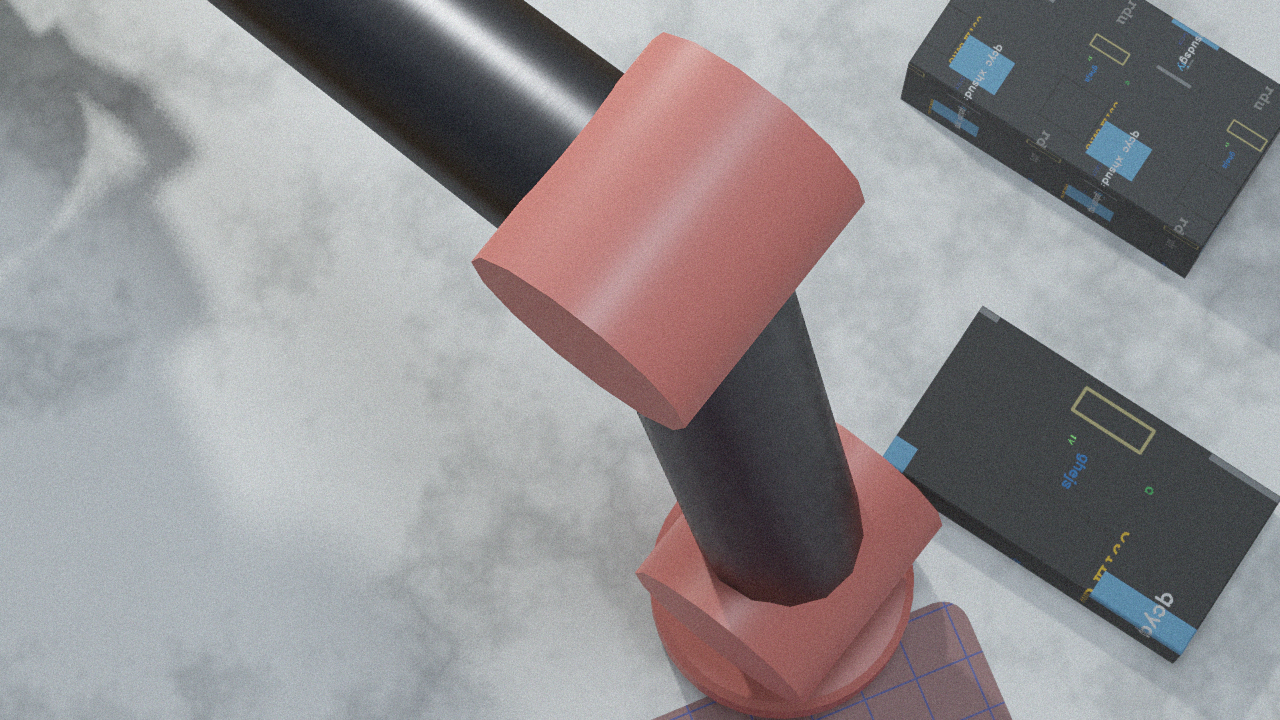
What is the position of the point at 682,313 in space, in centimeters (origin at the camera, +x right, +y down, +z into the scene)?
(1.4, -1.6, 144.6)

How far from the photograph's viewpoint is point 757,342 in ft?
5.02

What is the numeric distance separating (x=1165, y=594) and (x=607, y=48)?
38.4cm

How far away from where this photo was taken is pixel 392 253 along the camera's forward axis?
2.07m

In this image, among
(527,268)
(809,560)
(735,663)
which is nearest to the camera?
(527,268)

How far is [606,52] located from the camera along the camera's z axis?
2088 mm

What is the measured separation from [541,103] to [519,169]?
25 millimetres

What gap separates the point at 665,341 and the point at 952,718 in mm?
620

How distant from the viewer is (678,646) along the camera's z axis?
1.99 m

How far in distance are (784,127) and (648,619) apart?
61.6 centimetres

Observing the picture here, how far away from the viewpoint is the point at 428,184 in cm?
207.5

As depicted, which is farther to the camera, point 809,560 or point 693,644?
point 693,644

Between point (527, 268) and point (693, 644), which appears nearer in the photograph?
point (527, 268)

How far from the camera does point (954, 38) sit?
201.8 cm

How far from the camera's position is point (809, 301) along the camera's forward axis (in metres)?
2.06

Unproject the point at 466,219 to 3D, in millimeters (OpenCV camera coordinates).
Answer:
(-85, -69, 2071)

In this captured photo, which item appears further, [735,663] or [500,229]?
[735,663]

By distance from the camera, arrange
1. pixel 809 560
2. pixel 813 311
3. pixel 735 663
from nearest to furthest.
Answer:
pixel 809 560
pixel 735 663
pixel 813 311

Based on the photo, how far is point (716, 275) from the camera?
1449 mm

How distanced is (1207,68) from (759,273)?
2.002ft

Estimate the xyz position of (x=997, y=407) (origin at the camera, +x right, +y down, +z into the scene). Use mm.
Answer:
(170, 23, 2014)

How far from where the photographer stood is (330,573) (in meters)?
2.04

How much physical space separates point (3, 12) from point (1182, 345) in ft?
1.97
